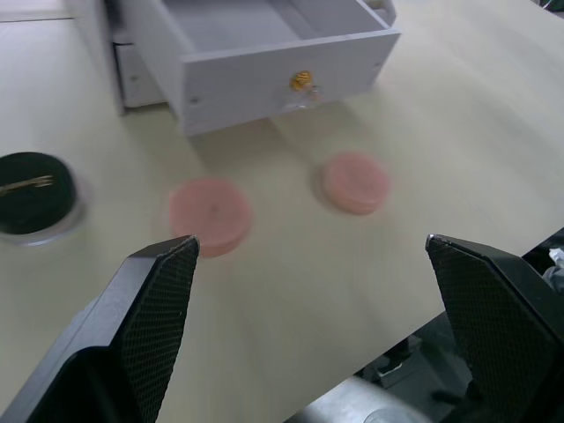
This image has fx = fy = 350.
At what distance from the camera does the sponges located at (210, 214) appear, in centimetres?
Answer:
23.1 centimetres
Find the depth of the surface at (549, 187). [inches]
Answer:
13.3 inches
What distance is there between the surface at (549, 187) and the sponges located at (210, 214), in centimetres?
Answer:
33.2 centimetres
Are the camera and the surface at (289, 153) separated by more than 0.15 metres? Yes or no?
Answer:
yes
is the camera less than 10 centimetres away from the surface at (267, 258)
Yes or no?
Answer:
no
